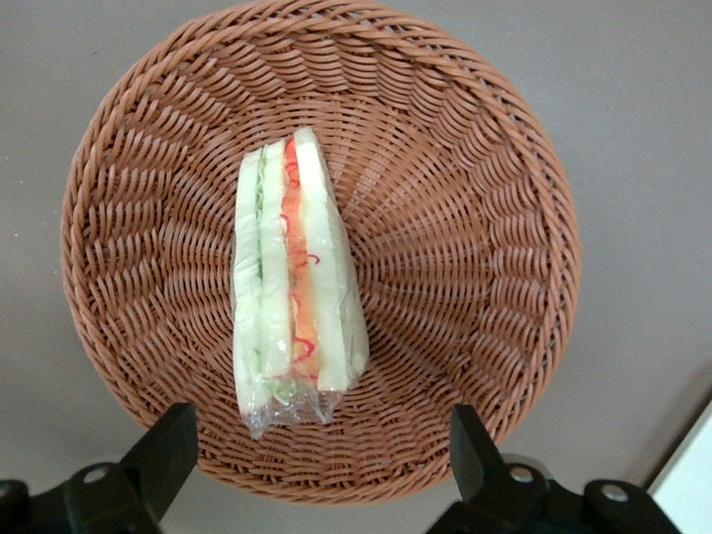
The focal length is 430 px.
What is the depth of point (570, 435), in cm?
31.1
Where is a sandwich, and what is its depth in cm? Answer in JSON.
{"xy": [296, 284], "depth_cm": 19.4}
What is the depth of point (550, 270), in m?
0.231
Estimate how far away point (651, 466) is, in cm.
31.3
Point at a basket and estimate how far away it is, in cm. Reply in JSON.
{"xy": [490, 221], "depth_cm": 26.9}
